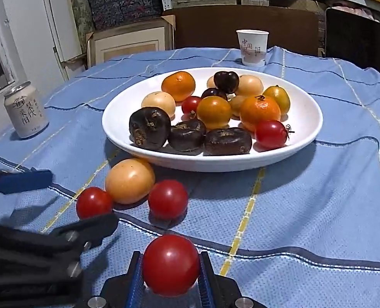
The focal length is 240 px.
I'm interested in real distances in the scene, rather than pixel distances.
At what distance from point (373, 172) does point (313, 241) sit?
126mm

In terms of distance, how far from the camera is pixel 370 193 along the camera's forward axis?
0.586ft

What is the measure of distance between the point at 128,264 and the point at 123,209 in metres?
0.05

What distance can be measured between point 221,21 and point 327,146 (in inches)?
48.64

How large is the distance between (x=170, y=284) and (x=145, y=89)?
0.30 m

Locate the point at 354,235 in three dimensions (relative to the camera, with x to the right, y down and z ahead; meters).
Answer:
(0.131, 0.056, 0.147)

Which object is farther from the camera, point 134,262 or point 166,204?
point 166,204

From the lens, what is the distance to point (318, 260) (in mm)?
134

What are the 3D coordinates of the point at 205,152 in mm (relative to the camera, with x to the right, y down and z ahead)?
(15, -1, 230)

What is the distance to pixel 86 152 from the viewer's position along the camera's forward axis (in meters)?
0.28

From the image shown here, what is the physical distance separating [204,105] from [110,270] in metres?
0.18

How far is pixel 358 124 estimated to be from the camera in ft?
0.89

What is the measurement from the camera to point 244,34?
470 mm

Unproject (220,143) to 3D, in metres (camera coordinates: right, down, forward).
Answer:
(0.026, -0.010, 0.202)

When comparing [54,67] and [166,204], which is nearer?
[166,204]

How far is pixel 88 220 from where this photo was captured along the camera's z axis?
0.13 m

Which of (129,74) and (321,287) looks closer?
(321,287)

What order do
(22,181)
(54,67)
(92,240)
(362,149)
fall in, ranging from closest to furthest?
(92,240) < (22,181) < (362,149) < (54,67)

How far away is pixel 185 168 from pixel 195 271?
0.10 meters

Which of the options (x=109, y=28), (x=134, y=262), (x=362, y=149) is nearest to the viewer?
(x=134, y=262)

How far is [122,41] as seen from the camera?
1.39 m

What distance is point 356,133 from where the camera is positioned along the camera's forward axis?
251 mm

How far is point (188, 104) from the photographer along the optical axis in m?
0.28
